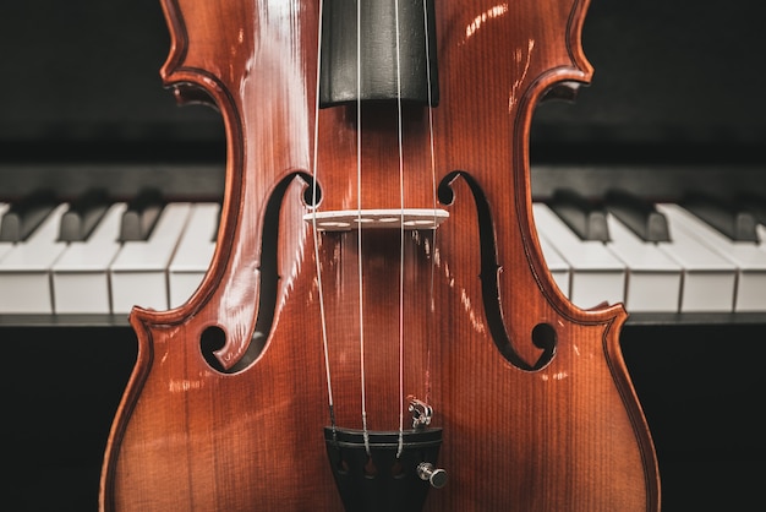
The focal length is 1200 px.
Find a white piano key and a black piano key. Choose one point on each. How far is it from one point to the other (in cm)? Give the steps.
White piano key: at (147, 263), depth ≈ 43.9 cm
Black piano key: at (722, 216), depth ≈ 47.9 cm
Difference across the image ≈ 22.3 cm
Depth difference = 47.9 − 43.9 = 4.0 cm
Distance = √(difference across the image² + depth difference²) = √(22.3² + 4.0²) = 22.7 cm
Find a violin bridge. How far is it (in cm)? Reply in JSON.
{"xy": [377, 218], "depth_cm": 35.6}
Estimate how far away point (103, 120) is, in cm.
48.9
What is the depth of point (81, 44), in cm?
48.5
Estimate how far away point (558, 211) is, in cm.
49.1
